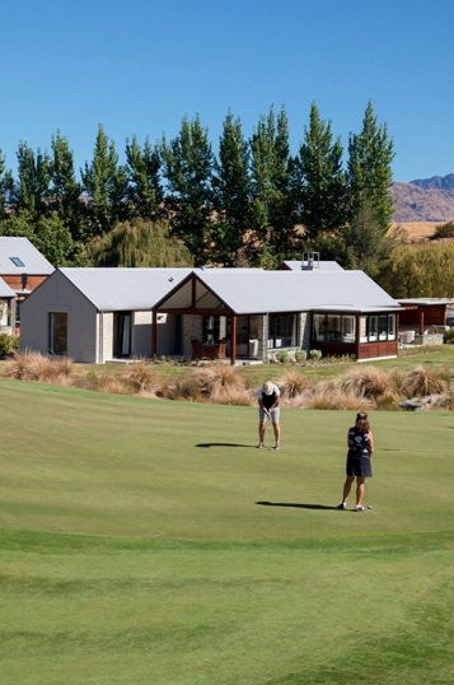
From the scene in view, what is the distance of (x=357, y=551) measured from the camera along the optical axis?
1379 cm

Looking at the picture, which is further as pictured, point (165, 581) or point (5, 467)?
point (5, 467)

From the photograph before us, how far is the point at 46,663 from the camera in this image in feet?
30.6

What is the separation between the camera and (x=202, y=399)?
34447mm

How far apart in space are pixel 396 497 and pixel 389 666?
796 cm

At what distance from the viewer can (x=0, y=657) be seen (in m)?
9.49

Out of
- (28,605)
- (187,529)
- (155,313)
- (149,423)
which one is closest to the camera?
(28,605)

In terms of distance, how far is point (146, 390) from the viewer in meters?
35.3

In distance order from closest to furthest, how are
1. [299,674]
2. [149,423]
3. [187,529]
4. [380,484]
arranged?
[299,674] < [187,529] < [380,484] < [149,423]

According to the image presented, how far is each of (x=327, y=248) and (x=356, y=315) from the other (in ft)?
78.7

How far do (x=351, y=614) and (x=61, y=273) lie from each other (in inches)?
1649

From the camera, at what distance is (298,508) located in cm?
1633

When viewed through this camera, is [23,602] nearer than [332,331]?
Yes

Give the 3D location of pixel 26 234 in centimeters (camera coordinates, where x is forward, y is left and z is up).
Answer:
(7962, 1368, 732)

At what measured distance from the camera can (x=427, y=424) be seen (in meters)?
26.3

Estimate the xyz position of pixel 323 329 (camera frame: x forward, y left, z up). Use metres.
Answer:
(55.35, -4.58, 0.63)

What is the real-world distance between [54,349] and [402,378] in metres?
20.9

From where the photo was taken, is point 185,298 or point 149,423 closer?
point 149,423

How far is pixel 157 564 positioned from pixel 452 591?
3.17 meters

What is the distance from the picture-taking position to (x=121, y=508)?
15757 millimetres

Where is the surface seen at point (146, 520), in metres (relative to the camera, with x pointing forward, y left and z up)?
(15.17, 1.04, -2.29)

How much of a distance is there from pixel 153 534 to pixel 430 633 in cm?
473

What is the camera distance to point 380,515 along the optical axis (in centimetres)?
1600
